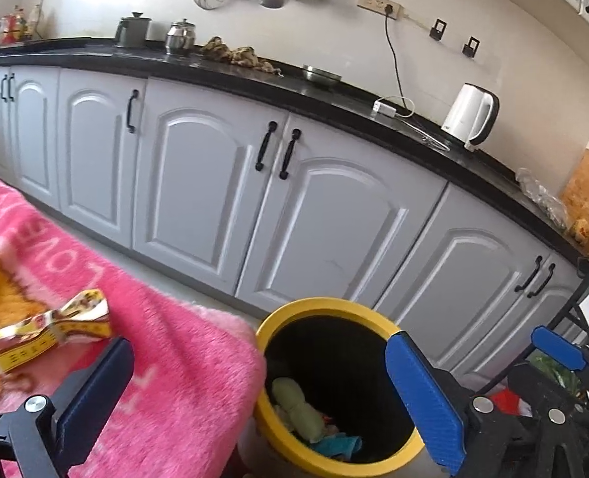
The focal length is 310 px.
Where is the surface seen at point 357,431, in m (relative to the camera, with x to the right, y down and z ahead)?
(0.123, 0.337, 0.466)

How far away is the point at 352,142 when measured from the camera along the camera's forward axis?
2.156 ft

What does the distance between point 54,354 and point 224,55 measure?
1.088 meters

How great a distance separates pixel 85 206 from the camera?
3.081 ft

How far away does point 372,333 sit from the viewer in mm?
466

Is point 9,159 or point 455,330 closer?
point 455,330

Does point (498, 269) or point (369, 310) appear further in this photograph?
point (498, 269)

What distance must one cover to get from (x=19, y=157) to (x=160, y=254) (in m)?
0.838

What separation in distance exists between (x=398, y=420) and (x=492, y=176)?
0.686m

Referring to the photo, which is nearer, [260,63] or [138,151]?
[138,151]

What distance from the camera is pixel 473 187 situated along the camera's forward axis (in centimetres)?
61.7

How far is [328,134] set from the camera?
66.0 cm

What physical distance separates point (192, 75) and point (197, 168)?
0.248 metres

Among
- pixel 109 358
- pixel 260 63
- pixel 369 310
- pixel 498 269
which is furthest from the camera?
pixel 260 63

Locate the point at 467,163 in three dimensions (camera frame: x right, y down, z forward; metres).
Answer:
(0.442, -0.195, 0.684)

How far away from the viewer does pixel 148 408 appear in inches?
7.88

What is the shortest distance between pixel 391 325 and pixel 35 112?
4.278ft

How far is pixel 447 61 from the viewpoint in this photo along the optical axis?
0.942m

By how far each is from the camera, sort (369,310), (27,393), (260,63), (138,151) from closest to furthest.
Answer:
1. (27,393)
2. (369,310)
3. (138,151)
4. (260,63)

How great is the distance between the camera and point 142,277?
98.4 centimetres

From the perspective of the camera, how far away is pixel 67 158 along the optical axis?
0.850 metres

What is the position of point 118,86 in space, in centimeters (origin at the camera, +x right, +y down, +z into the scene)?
(-47.5, -44.1, 69.2)

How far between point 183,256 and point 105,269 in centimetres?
65.1
